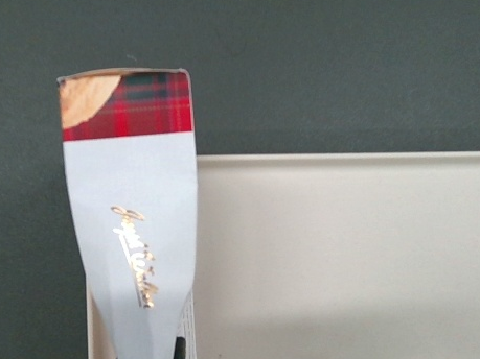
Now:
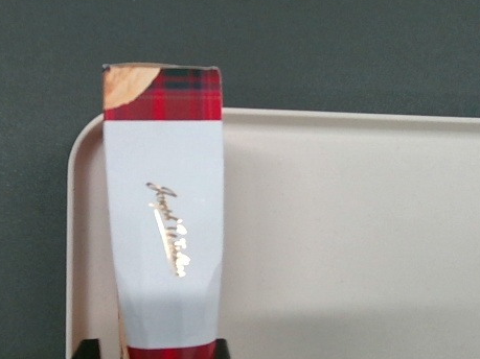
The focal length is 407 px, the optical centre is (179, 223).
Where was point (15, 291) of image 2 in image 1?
[42, 327]
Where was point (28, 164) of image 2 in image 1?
[50, 216]
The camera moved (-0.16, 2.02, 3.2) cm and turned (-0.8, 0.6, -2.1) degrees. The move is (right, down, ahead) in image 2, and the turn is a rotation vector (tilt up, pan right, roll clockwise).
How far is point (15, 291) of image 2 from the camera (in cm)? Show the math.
In image 1: (42, 327)
Lens distortion: small
Corrected for the turn = (42, 327) rotated by (0.8, -0.6, 2.1) degrees = (34, 316)
Parallax in y = 316 - 291 = 25 px
Pixels from centre = 316 - 223 = 93 px
Depth = (focal length * move down - pixels from centre * move ahead) / parallax = (407 * 2.02 - 93 * 3.2) / 25 = (822.14 - 297.6) / 25 = 524.54 / 25 = 21.0 cm
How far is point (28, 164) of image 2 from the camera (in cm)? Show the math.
In image 1: (50, 216)
Lens distortion: small
Corrected for the turn = (50, 216) rotated by (0.8, -0.6, 2.1) degrees = (46, 205)
Parallax in y = 205 - 164 = 41 px
Pixels from centre = 205 - 223 = -18 px
Depth = (focal length * move down - pixels from centre * move ahead) / parallax = (407 * 2.02 - (-18) * 3.2) / 41 = (822.14 - (-57.6)) / 41 = 879.74 / 41 = 21.5 cm
